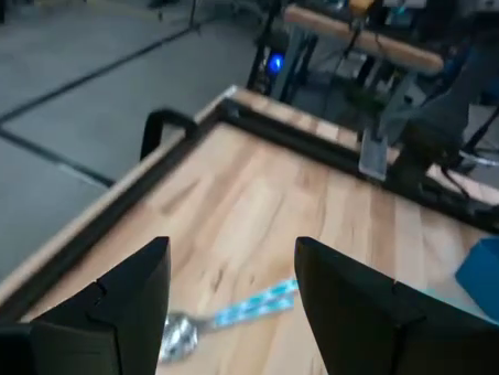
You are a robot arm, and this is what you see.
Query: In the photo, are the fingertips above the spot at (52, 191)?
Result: No.
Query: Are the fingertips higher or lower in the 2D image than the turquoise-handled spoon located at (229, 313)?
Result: The fingertips are higher in the 2D image.
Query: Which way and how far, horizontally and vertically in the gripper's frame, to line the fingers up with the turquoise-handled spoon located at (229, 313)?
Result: Shift 2.0 cm right and 19.8 cm down.
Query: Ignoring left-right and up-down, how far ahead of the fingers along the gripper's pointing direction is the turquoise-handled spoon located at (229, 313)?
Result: I'd say 21.7 cm.
